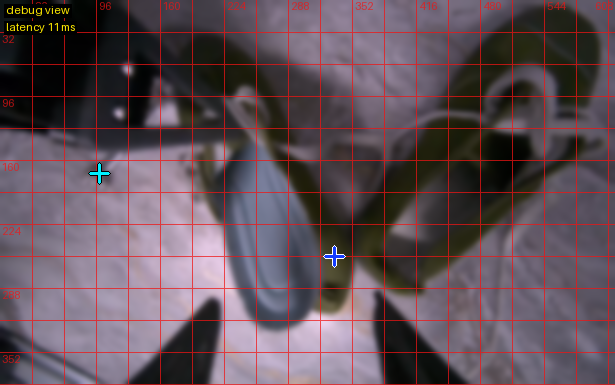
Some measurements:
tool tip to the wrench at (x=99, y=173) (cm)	29
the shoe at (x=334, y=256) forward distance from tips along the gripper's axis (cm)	7
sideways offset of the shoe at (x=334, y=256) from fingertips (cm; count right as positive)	+3
